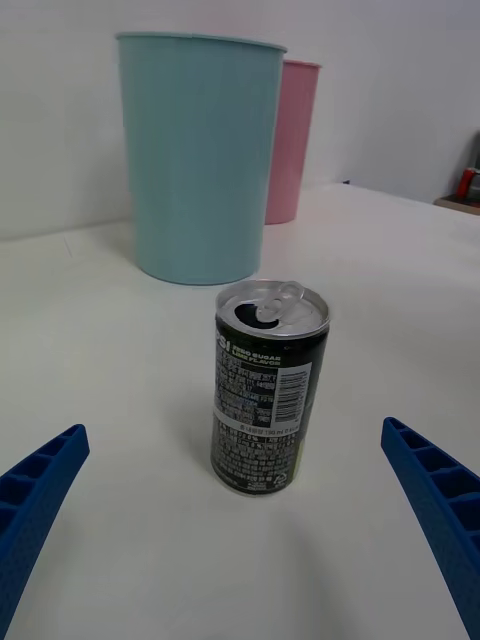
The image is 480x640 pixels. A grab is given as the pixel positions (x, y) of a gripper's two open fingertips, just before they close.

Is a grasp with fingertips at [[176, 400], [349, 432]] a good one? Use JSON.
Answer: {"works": false, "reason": "slips"}

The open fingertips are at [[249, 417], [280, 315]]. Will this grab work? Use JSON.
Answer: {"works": true}

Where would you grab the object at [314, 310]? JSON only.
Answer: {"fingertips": [[192, 348], [342, 364]]}

